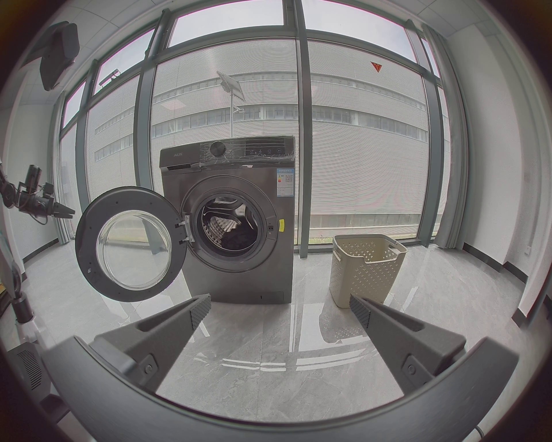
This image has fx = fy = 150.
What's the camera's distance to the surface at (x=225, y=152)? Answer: 52.2 centimetres.
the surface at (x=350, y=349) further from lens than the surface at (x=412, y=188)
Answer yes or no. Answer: No.
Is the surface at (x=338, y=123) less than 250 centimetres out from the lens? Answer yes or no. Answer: Yes.
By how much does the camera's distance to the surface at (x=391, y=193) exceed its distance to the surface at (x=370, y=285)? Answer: 57.1 centimetres.
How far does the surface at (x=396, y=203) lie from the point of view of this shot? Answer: 125.4 centimetres.
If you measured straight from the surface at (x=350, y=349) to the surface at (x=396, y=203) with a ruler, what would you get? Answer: 138.9 centimetres.
